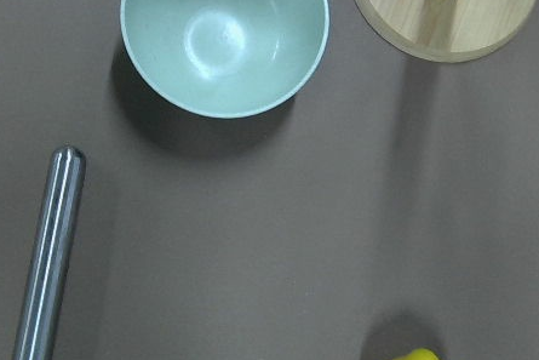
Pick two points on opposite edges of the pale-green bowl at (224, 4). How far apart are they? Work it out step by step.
True size ≈ 13.2 cm
Edge pixels: (121, 16), (327, 16)
Apparent size = 327 - 121 = 206 px
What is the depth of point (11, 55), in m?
0.401
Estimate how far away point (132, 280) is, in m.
0.386
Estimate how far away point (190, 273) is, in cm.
38.9
